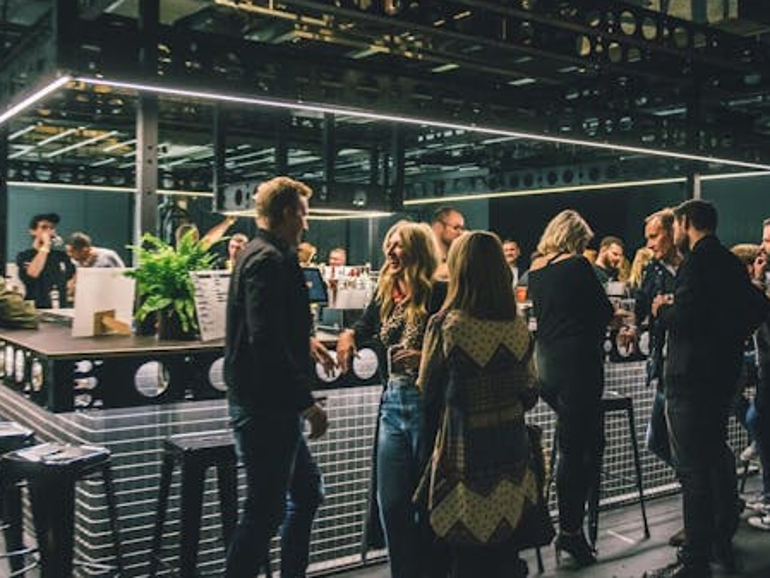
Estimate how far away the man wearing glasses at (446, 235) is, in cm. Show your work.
Endpoints: (442, 206), (442, 262)
Real size ≈ 37.2 cm
Size in pixels = 262 − 206 = 56 px
Focal length ≈ 800 px
Depth = focal length × real size ÷ size in pixels = 800 × 37.2 ÷ 56 = 531.4 cm
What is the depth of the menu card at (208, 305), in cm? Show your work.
Endpoints: (210, 270), (215, 340)
Real size ≈ 31.9 cm
Size in pixels = √((215 − 210)² + (340 − 270)²) = 70 px
Depth = focal length × real size ÷ size in pixels = 800 × 31.9 ÷ 70 = 364.6 cm
